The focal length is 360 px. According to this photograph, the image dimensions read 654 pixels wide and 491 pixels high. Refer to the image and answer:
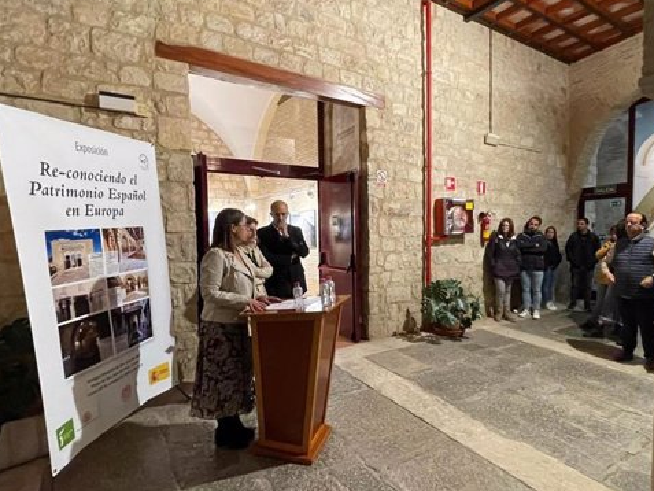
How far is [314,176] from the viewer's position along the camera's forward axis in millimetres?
4825

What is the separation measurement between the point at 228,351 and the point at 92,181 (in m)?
1.25

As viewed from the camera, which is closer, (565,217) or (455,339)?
(455,339)

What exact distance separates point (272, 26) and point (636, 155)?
662 cm

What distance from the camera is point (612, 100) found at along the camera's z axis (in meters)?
5.85

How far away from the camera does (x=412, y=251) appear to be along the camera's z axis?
15.6 feet

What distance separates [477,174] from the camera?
17.6 feet

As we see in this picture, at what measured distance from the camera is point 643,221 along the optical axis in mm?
3552

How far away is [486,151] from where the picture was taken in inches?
215

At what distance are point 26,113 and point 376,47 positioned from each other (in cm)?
374

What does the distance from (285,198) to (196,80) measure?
298 cm

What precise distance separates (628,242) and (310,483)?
154 inches

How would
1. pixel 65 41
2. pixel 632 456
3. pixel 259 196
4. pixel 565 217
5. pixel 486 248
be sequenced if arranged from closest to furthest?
pixel 632 456, pixel 65 41, pixel 486 248, pixel 565 217, pixel 259 196

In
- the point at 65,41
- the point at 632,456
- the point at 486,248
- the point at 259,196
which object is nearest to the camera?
the point at 632,456

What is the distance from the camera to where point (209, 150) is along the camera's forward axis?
29.2ft

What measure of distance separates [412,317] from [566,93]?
532cm

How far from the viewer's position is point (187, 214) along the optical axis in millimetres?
3418

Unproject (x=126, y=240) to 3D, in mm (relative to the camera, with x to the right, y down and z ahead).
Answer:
(-1229, -24, 2383)

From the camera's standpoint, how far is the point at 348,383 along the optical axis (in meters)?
3.25

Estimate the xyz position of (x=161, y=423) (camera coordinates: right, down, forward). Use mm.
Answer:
(-1204, 1318, 2749)

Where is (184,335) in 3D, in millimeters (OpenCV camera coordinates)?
(-1267, 822, 3387)

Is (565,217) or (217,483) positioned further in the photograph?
(565,217)

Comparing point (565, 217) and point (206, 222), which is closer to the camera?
point (206, 222)
